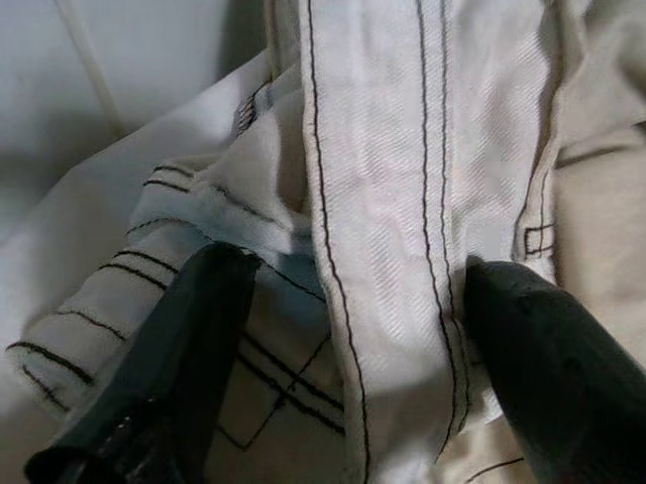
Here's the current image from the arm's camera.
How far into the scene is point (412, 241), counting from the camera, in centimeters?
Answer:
8.9 centimeters.
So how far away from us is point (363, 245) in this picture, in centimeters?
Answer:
8.2 centimeters.
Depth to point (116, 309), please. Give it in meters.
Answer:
0.085 meters.
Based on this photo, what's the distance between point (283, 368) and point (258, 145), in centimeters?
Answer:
4.8 centimeters.
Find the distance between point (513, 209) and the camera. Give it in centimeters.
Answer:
10.9 centimeters.
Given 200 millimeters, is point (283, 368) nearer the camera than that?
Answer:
Yes.
